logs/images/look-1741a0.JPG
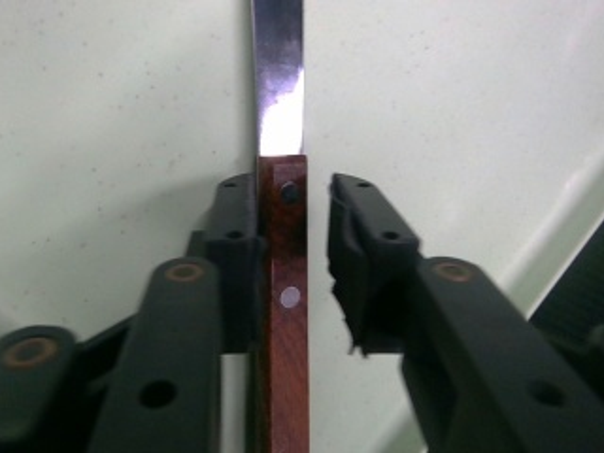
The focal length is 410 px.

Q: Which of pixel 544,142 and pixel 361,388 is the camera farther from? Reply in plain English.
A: pixel 544,142
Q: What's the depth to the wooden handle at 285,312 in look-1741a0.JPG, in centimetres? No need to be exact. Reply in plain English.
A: Its depth is about 10 centimeters.
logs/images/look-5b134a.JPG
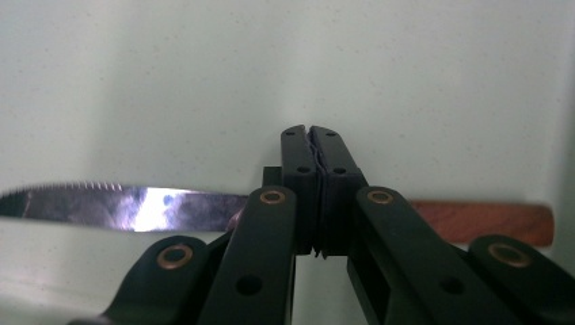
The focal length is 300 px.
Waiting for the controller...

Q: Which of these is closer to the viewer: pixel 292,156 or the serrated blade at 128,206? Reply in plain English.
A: That would be pixel 292,156.
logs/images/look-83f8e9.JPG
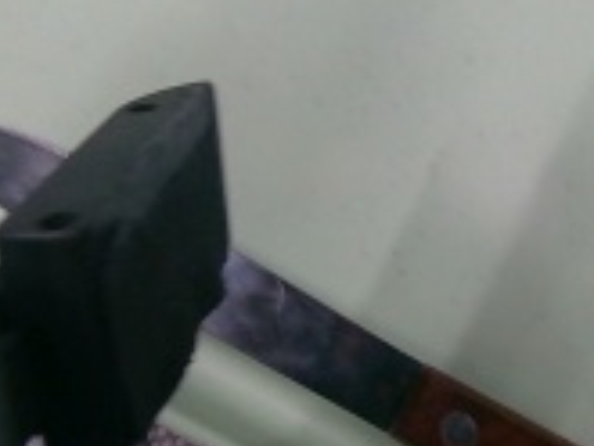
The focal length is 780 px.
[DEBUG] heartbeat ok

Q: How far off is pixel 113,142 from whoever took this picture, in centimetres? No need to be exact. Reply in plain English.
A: Somewhere near 9 centimeters.
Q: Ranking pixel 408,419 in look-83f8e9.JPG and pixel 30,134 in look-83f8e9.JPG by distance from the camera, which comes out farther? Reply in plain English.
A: Pixel 30,134 in look-83f8e9.JPG lies farther out.
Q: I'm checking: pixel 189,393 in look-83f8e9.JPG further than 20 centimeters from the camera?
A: no
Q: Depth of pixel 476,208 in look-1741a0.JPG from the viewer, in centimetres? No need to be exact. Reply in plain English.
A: 16 centimeters or so.
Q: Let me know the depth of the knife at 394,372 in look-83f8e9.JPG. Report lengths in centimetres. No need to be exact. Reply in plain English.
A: Close to 14 centimeters.
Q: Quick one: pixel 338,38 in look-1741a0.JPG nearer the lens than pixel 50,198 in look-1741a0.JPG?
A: no
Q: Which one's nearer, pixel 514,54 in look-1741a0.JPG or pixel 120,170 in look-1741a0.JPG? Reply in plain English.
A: I'd say pixel 120,170 in look-1741a0.JPG.
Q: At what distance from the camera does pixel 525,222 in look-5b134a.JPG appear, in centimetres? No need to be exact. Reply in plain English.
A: I'd say 10 centimeters.
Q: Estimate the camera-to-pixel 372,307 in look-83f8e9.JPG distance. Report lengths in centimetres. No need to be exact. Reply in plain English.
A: It's 14 centimeters away.
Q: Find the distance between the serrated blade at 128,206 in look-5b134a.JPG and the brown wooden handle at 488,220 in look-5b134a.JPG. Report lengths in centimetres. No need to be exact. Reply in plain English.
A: About 13 centimeters, straight-line.
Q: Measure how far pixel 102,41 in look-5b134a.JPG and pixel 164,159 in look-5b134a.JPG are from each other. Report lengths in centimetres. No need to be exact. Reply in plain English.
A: I'd say 5 centimeters.
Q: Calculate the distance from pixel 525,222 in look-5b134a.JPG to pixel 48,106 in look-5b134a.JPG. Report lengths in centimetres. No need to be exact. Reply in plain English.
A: 18 centimeters
